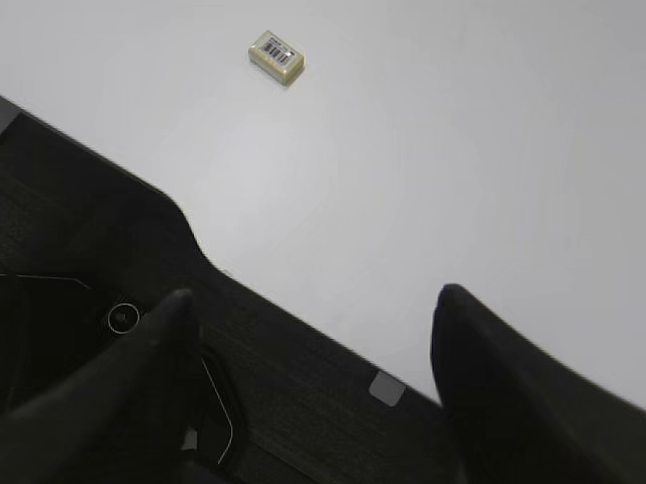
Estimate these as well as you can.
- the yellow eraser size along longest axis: 0.034 meters
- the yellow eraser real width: 0.022 meters
